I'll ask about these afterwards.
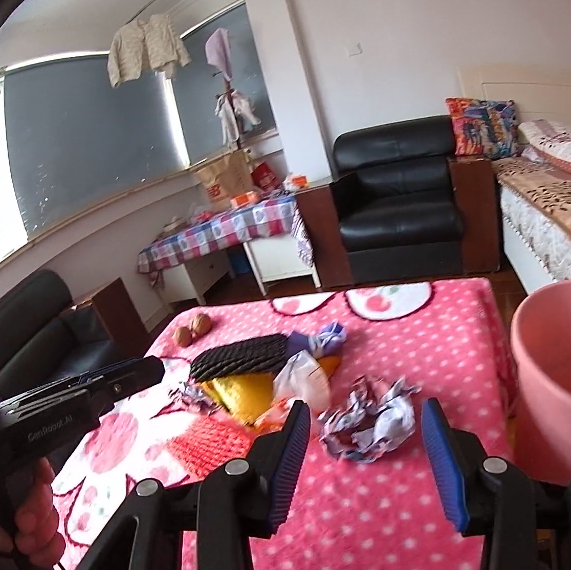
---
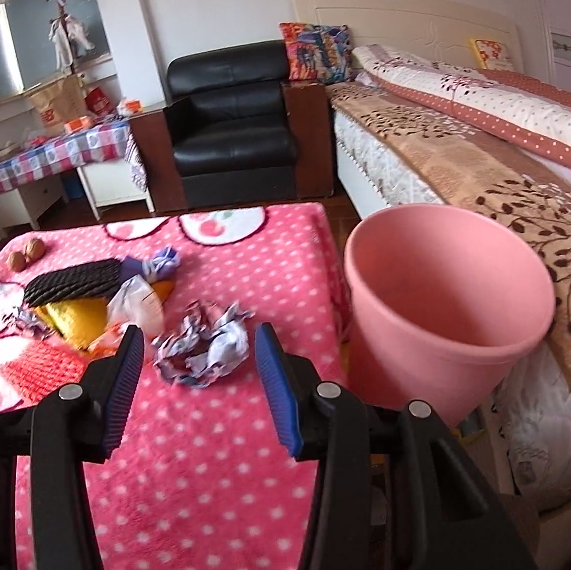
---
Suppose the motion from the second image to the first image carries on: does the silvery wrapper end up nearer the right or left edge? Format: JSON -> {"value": "right"}
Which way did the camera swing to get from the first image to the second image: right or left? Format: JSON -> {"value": "right"}
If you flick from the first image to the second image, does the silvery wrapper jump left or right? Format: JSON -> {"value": "left"}
